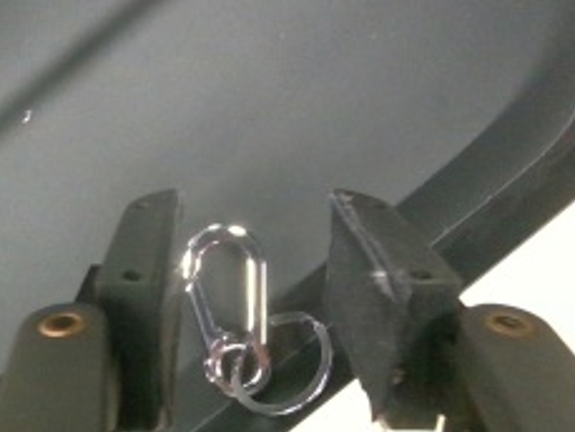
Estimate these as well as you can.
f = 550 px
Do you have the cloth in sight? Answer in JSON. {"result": false}
please estimate depth for the spot at pixel [295, 197]
[centimetres] Answer in JSON. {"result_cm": 16.0}
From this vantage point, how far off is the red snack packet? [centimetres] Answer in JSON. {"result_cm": null}
Where in the image do you see a silver carabiner clip, and how far from the camera (in centimetres)? Answer in JSON. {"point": [217, 340], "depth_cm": 15.6}
